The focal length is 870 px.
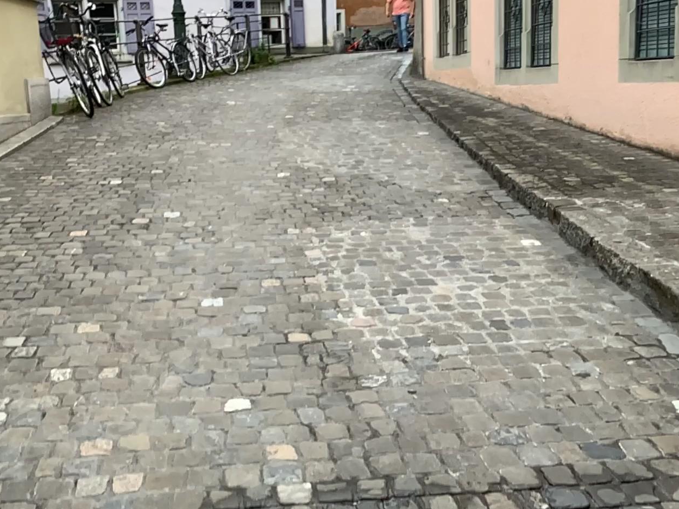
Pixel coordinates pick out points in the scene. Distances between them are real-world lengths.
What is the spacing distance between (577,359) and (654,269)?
2.34 ft

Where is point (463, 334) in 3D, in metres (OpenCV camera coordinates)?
(0.47, 0.30, 3.36)

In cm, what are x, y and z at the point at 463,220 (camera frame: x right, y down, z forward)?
(68, -19, 490)

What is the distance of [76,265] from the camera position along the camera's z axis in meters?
4.14

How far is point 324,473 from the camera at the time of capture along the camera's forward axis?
8.07 feet

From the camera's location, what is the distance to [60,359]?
10.3ft

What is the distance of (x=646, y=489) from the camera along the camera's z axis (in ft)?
7.90

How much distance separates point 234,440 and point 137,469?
1.02ft

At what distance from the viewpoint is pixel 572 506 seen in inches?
91.7

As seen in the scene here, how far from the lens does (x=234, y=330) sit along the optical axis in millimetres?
3406

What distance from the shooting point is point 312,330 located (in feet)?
11.2

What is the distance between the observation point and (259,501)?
233 centimetres

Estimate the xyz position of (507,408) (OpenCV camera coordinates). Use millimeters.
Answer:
(527, 484, 2815)

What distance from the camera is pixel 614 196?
16.3 feet

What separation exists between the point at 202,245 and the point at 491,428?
7.14 feet
